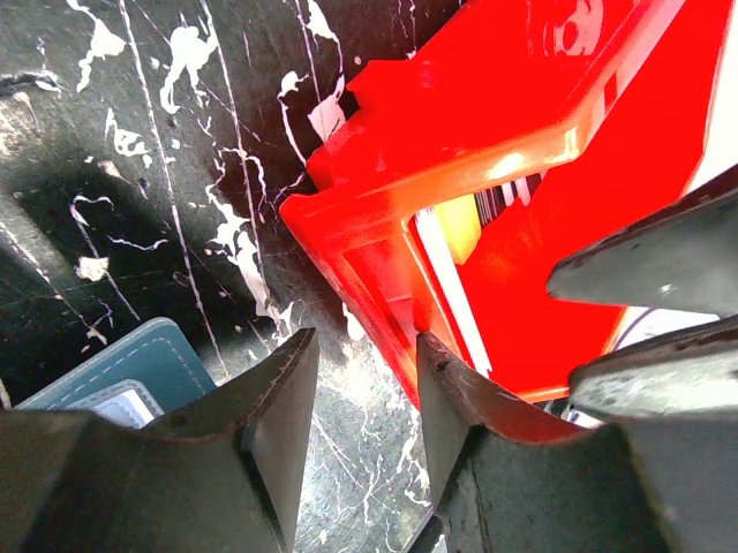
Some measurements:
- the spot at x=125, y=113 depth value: 10.0 cm
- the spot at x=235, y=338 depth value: 14.0 cm
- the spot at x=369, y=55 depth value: 14.7 cm
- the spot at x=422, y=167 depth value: 9.7 cm
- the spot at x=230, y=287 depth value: 13.3 cm
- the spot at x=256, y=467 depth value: 6.9 cm
